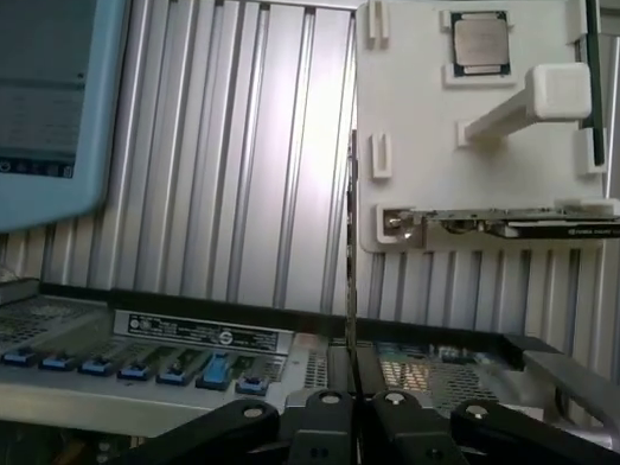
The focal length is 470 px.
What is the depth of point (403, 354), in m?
0.333
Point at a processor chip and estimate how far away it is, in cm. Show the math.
Location: (480, 33)
Opposite edges: (479, 13), (482, 73)
Span in the image = √((482 - 479)² + (73 - 13)²) = 60 px
Physical span ≈ 5.1 cm
Depth = focal length · physical span / span in the image = 470 · 5.1 / 60 = 40.0 cm
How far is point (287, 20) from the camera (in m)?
0.401
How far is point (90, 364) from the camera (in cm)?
23.9
